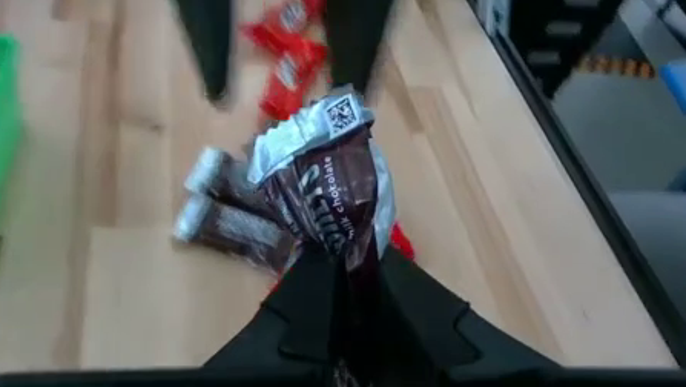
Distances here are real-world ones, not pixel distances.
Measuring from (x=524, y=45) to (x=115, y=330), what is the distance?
55.5 centimetres

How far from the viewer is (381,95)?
37.6 centimetres

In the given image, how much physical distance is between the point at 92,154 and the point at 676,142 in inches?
78.70

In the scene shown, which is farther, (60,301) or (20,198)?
(20,198)

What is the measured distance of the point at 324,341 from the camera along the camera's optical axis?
0.215ft

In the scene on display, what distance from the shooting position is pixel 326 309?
75 millimetres

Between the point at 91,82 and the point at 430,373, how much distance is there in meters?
0.336

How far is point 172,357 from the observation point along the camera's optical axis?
0.781 ft

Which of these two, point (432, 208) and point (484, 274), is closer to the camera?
point (484, 274)

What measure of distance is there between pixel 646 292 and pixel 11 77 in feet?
1.296

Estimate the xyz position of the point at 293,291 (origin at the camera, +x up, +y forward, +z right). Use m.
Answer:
(-0.016, 0.081, -0.008)

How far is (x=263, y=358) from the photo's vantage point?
0.060 m

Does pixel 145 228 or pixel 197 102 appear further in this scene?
pixel 197 102

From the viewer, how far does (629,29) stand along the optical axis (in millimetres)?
2176

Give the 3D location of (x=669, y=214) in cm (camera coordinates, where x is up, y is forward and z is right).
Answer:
(-2.7, 69.9, 43.8)

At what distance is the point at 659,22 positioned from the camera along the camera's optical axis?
7.407 feet

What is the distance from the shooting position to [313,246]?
0.100 m

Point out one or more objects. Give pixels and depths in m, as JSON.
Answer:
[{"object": "dark brown bar", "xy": [326, 183], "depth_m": 0.099}]
